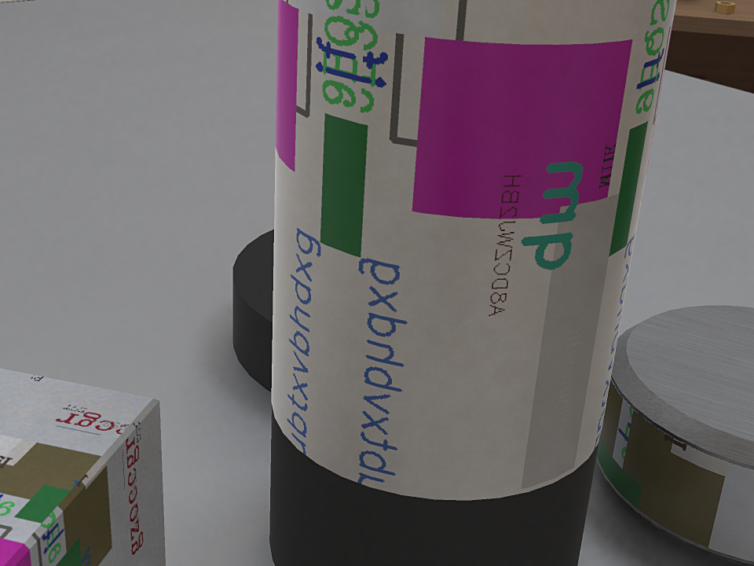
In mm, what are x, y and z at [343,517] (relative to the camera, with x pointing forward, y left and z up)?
(219, 7, -49)

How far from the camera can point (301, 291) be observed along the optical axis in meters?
0.208

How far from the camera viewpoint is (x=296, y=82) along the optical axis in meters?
0.193

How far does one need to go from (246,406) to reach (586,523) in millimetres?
105

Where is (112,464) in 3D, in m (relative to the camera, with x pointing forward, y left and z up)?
(0.167, 0.042, -0.029)

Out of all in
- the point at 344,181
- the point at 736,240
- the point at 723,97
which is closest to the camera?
the point at 344,181

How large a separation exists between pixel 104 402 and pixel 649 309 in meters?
0.255

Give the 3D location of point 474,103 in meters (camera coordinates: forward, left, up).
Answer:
(0.175, -0.016, 0.030)

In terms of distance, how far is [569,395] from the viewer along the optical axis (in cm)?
20.9

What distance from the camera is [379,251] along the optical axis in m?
0.191

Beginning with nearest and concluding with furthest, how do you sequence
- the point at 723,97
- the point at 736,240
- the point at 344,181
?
the point at 344,181, the point at 736,240, the point at 723,97

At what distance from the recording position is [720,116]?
2.083ft

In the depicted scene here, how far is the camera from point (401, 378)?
20.0cm

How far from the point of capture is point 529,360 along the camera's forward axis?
0.654 feet

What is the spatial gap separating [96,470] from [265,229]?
279mm

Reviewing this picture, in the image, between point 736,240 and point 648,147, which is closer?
point 648,147

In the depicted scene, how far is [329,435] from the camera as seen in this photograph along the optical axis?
8.41 inches

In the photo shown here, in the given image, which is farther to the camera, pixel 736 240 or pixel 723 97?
pixel 723 97

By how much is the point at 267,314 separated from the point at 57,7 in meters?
0.588

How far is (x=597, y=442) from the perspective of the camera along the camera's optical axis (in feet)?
0.756

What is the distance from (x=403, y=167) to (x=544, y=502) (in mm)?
81

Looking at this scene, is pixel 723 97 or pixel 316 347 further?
pixel 723 97

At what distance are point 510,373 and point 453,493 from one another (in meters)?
0.029
